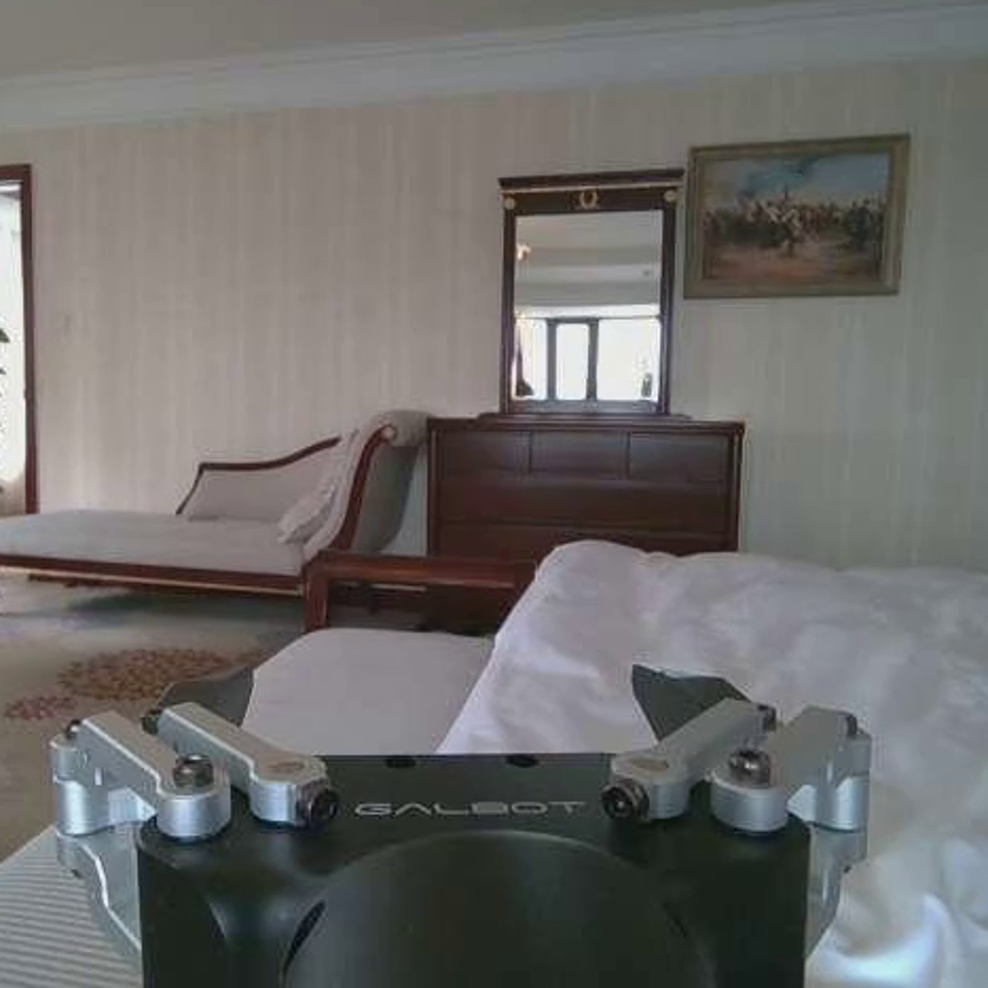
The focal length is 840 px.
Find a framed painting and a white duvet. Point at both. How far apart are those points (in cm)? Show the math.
Framed painting: at (788, 216), depth ≈ 333.0 cm
White duvet: at (953, 661), depth ≈ 90.4 cm
Difference across the image ≈ 160.2 cm
Depth difference = 333.0 - 90.4 = 242.6 cm
Total distance = √(difference across the image² + depth difference²) = √(160.2² + 242.6²) = 290.7 cm
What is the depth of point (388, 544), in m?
3.542
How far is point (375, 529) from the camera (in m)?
3.276
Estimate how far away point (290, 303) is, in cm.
385.1
